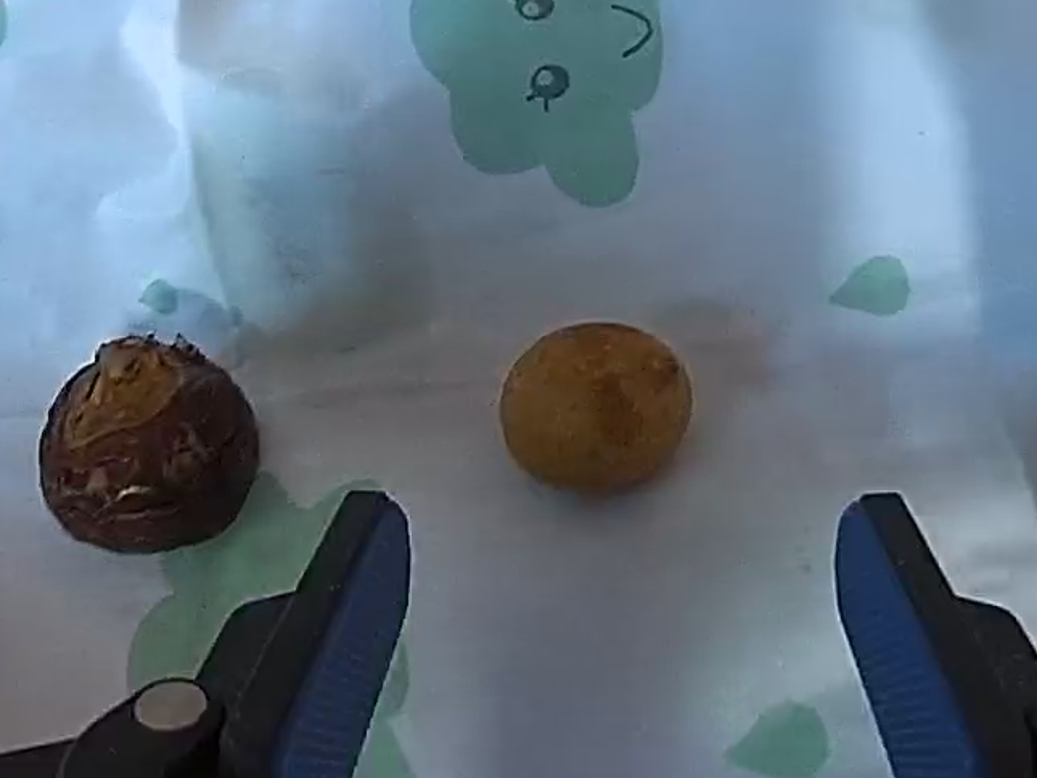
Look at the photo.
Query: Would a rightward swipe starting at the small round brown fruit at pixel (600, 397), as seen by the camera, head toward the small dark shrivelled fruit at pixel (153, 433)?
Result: no
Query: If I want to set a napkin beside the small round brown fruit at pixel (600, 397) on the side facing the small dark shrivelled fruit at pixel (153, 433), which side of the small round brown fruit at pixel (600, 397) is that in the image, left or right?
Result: left
